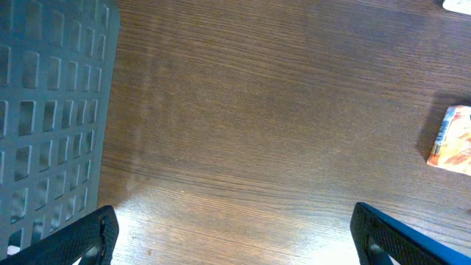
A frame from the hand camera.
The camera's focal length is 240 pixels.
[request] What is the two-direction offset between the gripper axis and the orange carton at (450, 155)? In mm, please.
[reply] 253 right / 75 down
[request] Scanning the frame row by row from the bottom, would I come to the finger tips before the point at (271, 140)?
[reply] yes
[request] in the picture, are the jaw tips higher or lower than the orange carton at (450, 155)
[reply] lower
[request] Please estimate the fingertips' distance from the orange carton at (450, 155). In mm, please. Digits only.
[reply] 314
